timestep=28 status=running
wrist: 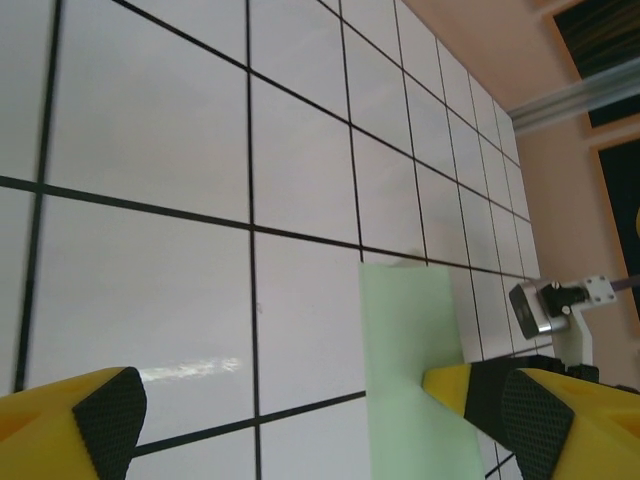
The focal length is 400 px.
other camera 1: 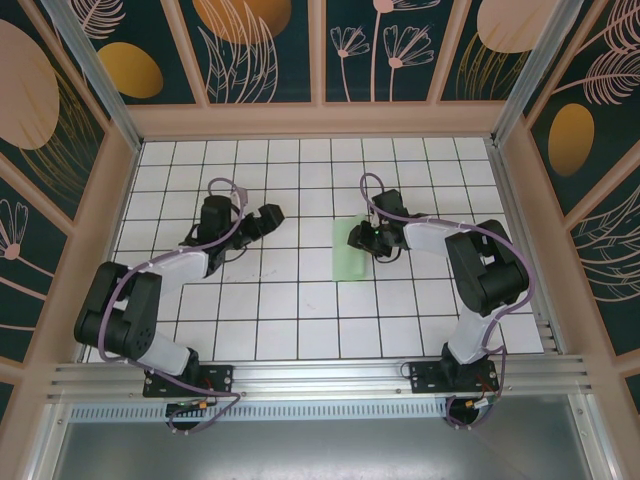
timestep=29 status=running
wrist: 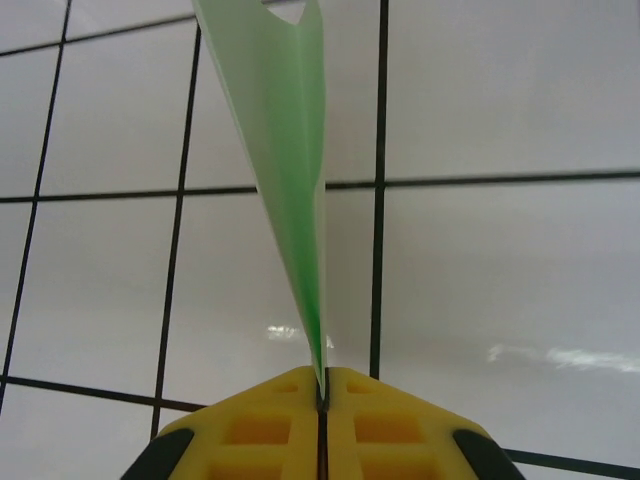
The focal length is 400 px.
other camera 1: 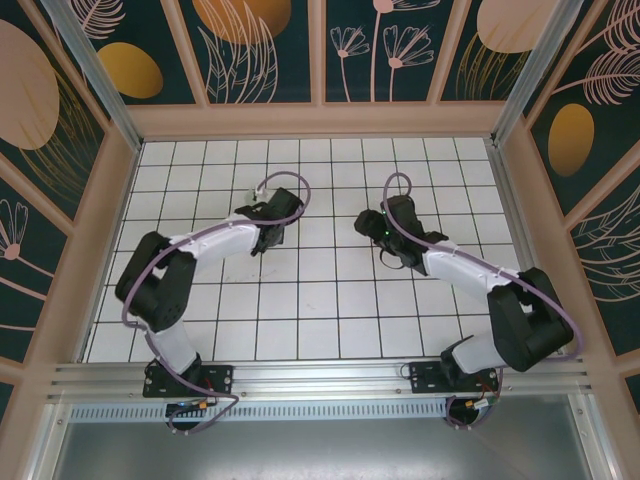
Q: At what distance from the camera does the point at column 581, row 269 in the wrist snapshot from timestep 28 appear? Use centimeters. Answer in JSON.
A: {"value_cm": 67.2}
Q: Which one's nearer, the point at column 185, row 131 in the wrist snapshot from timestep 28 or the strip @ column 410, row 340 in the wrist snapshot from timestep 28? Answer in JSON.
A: {"value": "point at column 185, row 131 in the wrist snapshot from timestep 28"}
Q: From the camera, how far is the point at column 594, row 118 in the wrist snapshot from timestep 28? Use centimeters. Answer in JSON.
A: {"value_cm": 70.1}
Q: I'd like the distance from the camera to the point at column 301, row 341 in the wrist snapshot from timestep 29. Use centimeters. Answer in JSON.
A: {"value_cm": 16.6}
